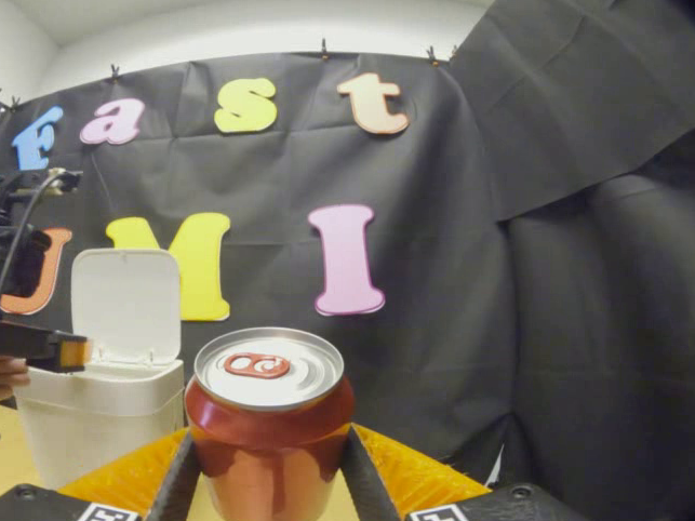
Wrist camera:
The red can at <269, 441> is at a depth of four inches.
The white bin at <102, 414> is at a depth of ten inches.
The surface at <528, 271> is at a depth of thirty inches.
